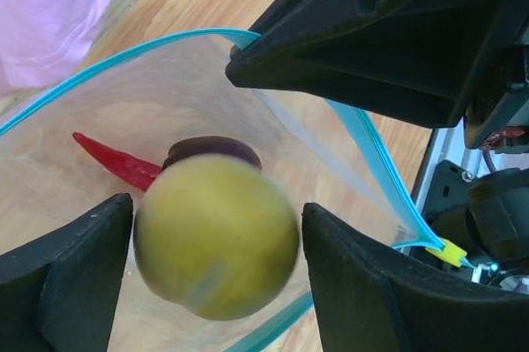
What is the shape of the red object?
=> It is long and slender, tapering to a point at one end.
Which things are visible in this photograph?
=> The photograph shows black gripper fingers, a clear bag with blue edging, a rounded yellowish-green object, a red pepper-like object, a dark purple object, a pale lilac material and part of a second black mechanism, all above a wooden surface.
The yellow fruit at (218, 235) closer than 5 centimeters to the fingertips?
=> yes
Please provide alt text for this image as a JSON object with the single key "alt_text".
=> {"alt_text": "A black gripper holds a rounded yellowish-green object at the opening of a clear, blue-edged bag containing other produce-like items."}
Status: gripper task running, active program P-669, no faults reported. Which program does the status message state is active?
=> The status message states that the active program is P-669.
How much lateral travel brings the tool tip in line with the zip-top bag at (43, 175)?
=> 17.4 centimeters to the left
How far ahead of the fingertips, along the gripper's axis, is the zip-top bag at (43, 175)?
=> 14.6 centimeters
